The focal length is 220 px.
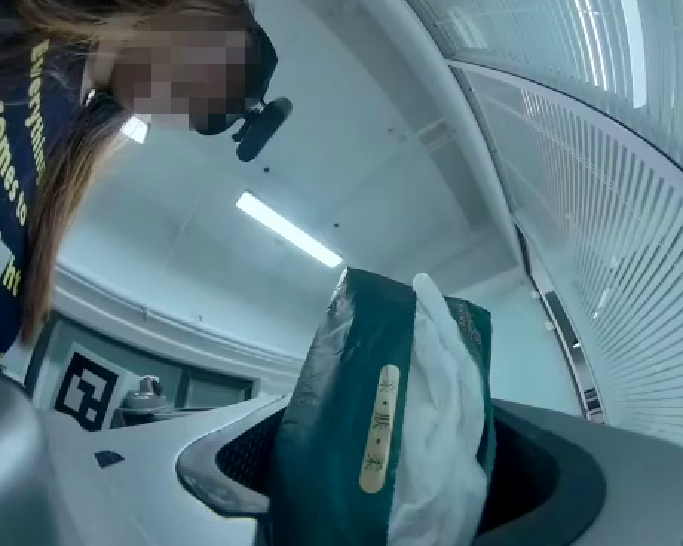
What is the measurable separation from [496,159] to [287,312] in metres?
3.19

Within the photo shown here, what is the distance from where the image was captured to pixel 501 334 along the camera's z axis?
1.74 m

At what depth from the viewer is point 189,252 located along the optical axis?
103.88 inches

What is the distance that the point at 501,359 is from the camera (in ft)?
5.38

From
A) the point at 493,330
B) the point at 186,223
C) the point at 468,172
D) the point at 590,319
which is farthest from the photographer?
the point at 186,223

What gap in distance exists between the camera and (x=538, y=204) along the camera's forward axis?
780 mm

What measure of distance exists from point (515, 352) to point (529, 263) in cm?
84.8

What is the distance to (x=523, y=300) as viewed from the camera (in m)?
1.70

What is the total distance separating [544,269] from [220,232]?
3.27m

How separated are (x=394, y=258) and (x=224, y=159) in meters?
2.49

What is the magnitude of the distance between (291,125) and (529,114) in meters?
1.97

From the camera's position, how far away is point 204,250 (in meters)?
2.78

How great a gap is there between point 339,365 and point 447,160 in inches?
101.29

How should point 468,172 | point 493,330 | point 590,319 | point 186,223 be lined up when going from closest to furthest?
point 590,319 → point 493,330 → point 468,172 → point 186,223

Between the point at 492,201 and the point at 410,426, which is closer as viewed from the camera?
the point at 410,426

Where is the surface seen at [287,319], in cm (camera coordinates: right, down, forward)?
(-82.7, 69.4, 335.8)

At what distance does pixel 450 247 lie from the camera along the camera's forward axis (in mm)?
2798

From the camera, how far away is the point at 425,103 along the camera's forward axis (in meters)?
1.67

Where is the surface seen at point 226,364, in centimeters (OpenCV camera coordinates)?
(-146.0, 109.7, 258.6)

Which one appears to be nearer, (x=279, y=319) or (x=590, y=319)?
(x=590, y=319)

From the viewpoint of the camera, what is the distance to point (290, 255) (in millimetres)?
3176

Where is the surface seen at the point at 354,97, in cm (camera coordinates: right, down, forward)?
(5.4, -151.5, 169.0)

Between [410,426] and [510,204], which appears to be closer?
[410,426]
